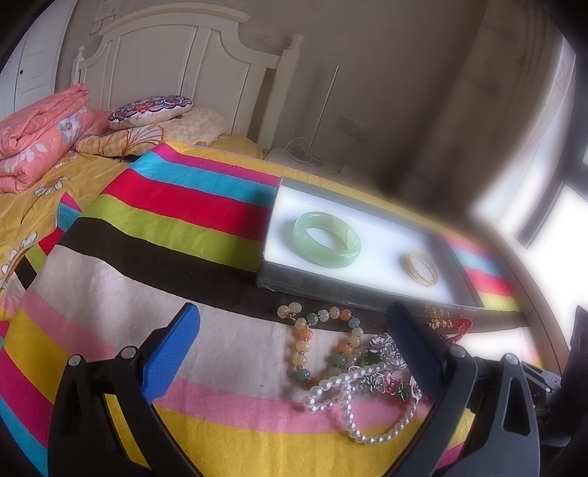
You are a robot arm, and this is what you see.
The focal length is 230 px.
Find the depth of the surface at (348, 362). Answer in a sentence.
The camera is 15.3 cm from the surface at (348, 362).
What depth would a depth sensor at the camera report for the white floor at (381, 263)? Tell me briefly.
About 26.6 cm.
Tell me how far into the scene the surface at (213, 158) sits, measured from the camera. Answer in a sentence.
I'd estimate 36.2 cm.
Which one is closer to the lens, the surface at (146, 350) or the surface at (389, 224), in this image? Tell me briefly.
Should be the surface at (146, 350).
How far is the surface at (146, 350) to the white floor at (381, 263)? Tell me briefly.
About 26.0 cm.
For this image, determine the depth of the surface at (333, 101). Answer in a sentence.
The camera is 88.2 cm from the surface at (333, 101).
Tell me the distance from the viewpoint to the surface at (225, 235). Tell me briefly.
About 22.5 cm.
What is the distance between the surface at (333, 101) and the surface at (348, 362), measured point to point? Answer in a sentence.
My estimate is 104.6 cm.
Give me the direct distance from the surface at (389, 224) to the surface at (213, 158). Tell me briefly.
Just about 31.9 cm.
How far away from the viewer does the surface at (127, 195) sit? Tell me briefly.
Somewhere near 21.8 cm.
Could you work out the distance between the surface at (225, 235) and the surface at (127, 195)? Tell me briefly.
Roughly 14.3 cm.
